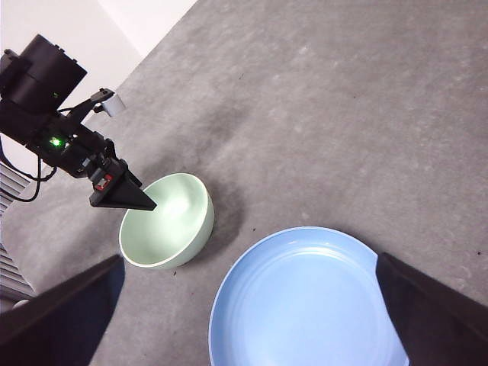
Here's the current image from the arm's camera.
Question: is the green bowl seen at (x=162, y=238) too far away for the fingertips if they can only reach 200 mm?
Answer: Yes

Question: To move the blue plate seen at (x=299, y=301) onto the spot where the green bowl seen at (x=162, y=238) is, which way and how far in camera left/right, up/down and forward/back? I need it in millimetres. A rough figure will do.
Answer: 176 mm to the left, 47 mm up, 123 mm forward

